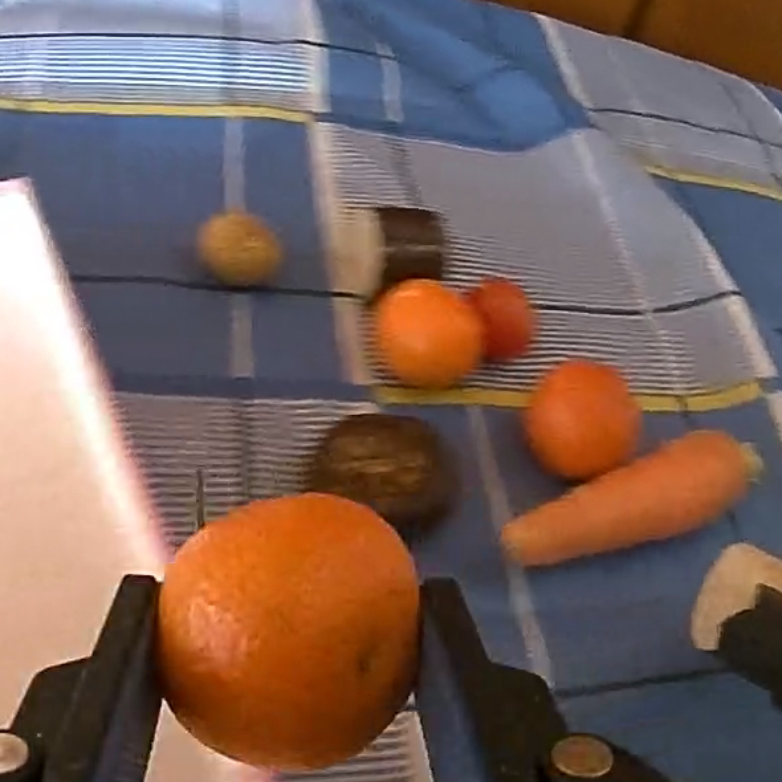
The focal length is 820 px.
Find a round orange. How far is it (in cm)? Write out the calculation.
Location: (582, 414)
Edge pixels: (553, 368), (606, 471)
Apparent size = sqrt((606 - 553)**2 + (471 - 368)**2) = 116 px
Physical size ~ 3.7 cm
Depth = focal length * physical size / apparent size = 820 * 3.7 / 116 = 26.2 cm
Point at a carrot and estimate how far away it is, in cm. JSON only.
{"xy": [671, 492], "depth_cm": 23.3}
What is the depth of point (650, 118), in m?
0.418
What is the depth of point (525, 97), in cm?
38.5
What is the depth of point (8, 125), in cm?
33.2
